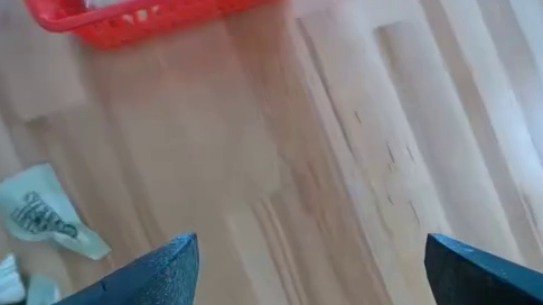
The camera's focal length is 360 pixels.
Input: From the middle of the image, which direction, left or right, should a sideways sweep go so that it meets the red basket seen at [111, 26] on its way to the border?
Output: left
Input: Would moving the gripper left in the camera's view bring it closer to the packet seen at [28, 200]?
Output: yes
Input: If you kept only the pixel columns with index below width / 2, would the packet seen at [28, 200] still be visible?
Output: yes
Input: To put the red basket seen at [111, 26] dead centre, is aiming the camera a bit more to the left the correct fix?
Output: yes
